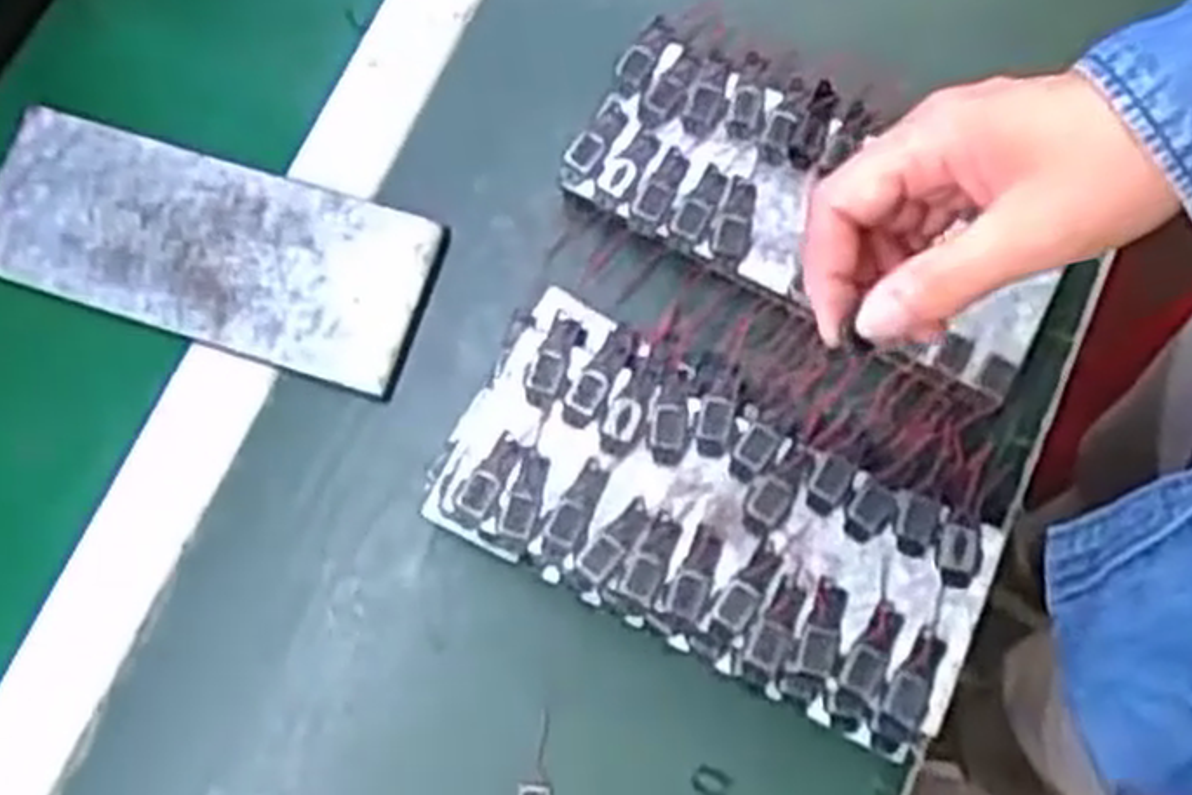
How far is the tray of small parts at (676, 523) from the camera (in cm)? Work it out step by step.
Endpoints: (474, 395), (965, 656)
Physical size ≈ 21.9 cm
Size in the image = √((965 − 474)² + (656 − 395)²) = 556 px
Focal length ≈ 1350 px
Distance from the camera = focal length × physical size ÷ size in the image = 1350 × 21.9 ÷ 556 = 53.2 cm
